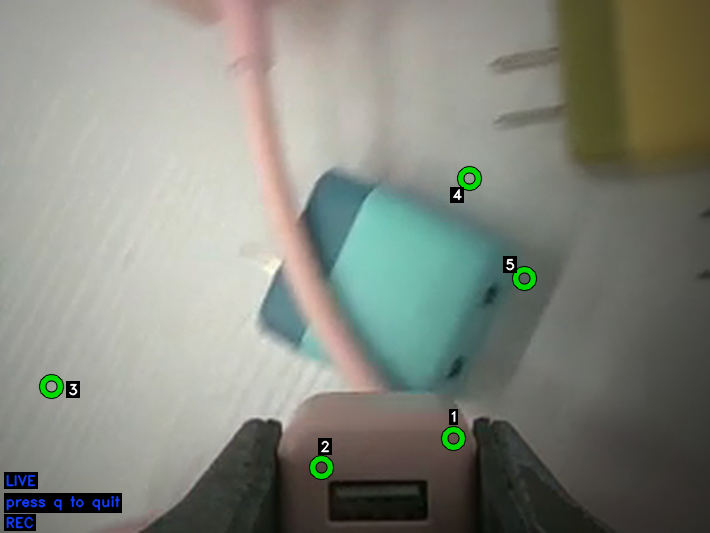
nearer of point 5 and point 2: Point 2.
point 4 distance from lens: 10 in.
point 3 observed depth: 11 in.
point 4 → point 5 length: 1 in.
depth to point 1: 5 in.
